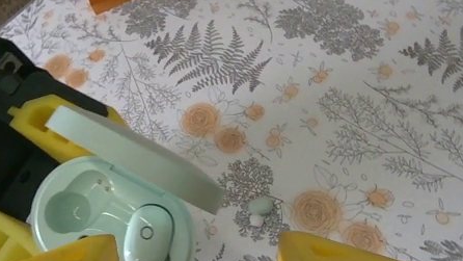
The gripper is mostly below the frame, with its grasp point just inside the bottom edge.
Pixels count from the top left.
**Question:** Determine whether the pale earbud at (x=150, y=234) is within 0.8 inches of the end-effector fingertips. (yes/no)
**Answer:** no

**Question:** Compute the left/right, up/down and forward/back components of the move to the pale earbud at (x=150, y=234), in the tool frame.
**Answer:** 0.6 inches left, then 0.9 inches down, then 1.2 inches forward

